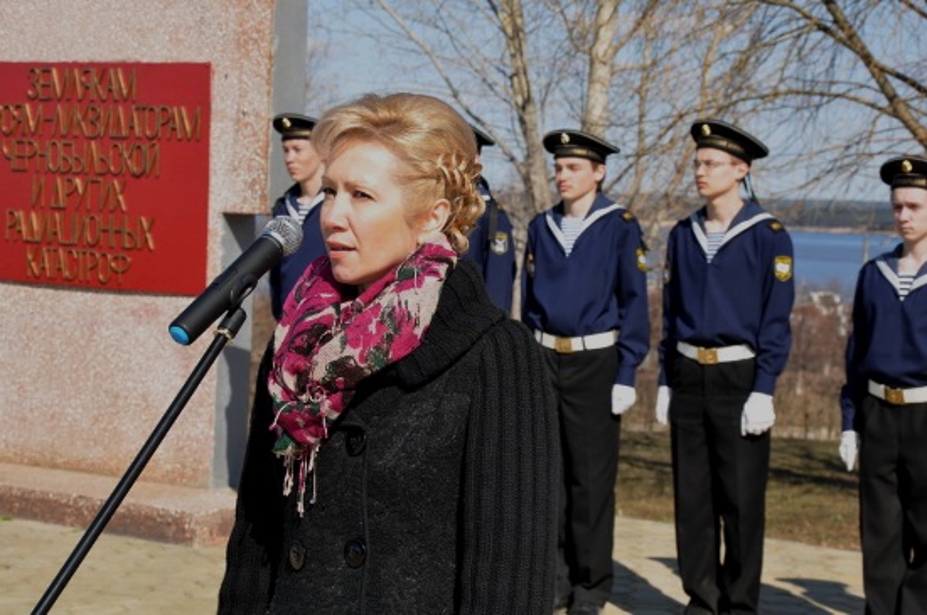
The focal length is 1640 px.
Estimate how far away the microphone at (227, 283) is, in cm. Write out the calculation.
Edges: (297, 221), (178, 344)
Physical size parallel to the image plane ≈ 26.7 cm
Size in the image = √((297 - 178)² + (344 - 221)²) = 171 px
Depth = focal length · physical size / size in the image = 1640 · 26.7 / 171 = 256.1 cm
